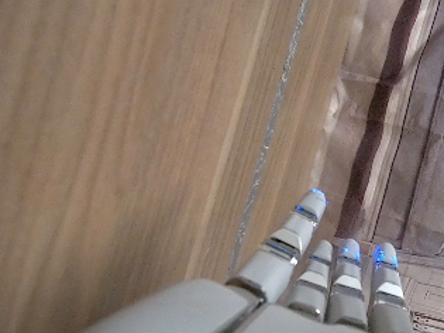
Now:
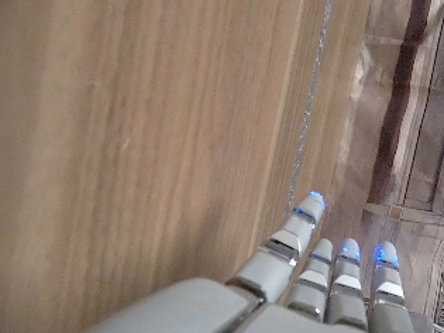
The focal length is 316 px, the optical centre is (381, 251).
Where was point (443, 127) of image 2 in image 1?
[414, 166]
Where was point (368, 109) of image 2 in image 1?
[341, 143]
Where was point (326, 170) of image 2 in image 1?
[291, 202]
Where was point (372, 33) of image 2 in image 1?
[349, 69]
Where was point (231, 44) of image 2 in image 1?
[152, 79]
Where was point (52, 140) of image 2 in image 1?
out of view
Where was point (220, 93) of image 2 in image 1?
[134, 132]
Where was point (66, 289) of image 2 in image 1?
out of view
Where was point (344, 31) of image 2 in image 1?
[315, 67]
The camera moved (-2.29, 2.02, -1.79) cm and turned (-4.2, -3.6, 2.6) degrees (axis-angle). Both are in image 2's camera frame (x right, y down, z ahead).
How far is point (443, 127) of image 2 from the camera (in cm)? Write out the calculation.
Match in image 1: (414, 166)
Lens distortion: small, but non-square pixels can throw off triangulation
Estimated depth ≈ 54.2 cm
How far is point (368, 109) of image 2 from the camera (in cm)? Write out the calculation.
Match in image 1: (341, 143)
Lens distortion: small, but non-square pixels can throw off triangulation
Estimated depth ≈ 56.9 cm
